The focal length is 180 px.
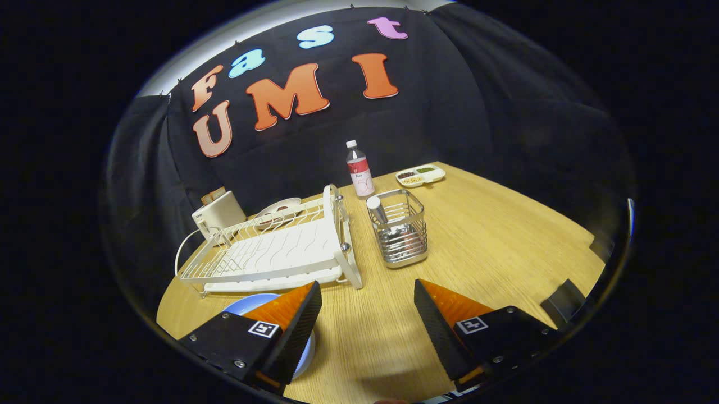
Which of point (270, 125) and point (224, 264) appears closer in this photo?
point (224, 264)

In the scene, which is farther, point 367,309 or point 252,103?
point 252,103

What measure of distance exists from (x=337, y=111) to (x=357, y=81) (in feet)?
0.605

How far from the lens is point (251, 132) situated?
25.74 inches

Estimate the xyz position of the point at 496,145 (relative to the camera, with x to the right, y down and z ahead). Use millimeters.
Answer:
(649, -364, 683)

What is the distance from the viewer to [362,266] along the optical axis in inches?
11.54

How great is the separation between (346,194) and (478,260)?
0.510 m

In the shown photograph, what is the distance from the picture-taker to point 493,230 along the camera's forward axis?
10.94 inches

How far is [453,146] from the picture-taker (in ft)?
2.495

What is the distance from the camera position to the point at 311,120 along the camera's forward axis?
2.185 ft

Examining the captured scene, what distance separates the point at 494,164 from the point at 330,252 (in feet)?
3.015

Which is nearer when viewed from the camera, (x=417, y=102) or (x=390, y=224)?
(x=390, y=224)

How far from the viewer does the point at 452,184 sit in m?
0.496

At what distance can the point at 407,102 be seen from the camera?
0.657 m

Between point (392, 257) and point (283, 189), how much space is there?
0.714 metres

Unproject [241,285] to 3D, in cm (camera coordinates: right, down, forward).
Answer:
(-22.5, 15.8, 25.0)

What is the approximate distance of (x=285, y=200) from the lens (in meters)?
0.691

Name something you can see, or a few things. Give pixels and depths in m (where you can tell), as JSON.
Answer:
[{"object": "blue plate", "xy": [247, 306], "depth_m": 0.218}, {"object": "dish rack", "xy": [274, 247], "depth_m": 0.409}, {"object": "wire basket", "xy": [400, 234]}]
